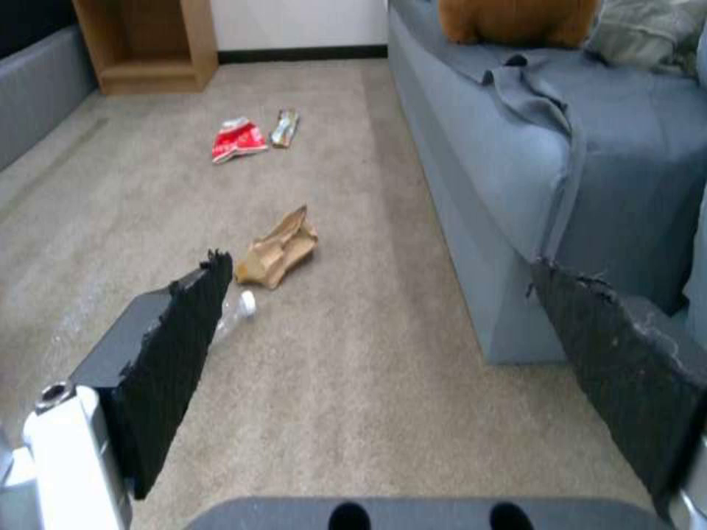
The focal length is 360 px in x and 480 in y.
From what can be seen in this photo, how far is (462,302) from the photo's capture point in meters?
0.705

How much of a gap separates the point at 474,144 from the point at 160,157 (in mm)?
965

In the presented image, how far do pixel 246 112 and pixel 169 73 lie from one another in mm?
393

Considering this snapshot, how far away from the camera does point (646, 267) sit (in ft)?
1.386

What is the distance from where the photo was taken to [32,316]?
0.677 metres

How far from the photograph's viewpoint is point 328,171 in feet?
3.387

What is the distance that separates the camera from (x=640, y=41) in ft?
1.775

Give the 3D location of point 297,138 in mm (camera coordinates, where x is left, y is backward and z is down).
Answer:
(185, -1178, -314)

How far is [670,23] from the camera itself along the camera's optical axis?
532 mm

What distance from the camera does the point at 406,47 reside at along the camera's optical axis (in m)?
1.047

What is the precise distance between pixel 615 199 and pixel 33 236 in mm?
1119

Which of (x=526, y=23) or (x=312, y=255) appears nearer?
(x=526, y=23)

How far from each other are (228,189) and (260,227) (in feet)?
0.606

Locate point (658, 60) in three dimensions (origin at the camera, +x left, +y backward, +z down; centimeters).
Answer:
(-46.0, -54.2, -23.4)

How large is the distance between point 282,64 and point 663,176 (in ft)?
5.377

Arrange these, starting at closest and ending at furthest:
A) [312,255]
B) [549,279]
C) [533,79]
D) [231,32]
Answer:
[549,279], [533,79], [312,255], [231,32]

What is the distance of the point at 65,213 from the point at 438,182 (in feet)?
3.020

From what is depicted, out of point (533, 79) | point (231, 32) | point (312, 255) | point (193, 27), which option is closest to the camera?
point (533, 79)

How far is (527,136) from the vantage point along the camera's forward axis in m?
0.416

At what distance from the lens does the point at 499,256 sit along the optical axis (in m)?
0.527

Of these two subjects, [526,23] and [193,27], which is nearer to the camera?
[526,23]

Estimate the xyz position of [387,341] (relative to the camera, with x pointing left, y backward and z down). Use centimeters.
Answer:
(-5.9, -64.0, 10.0)

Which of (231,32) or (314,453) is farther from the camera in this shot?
(231,32)
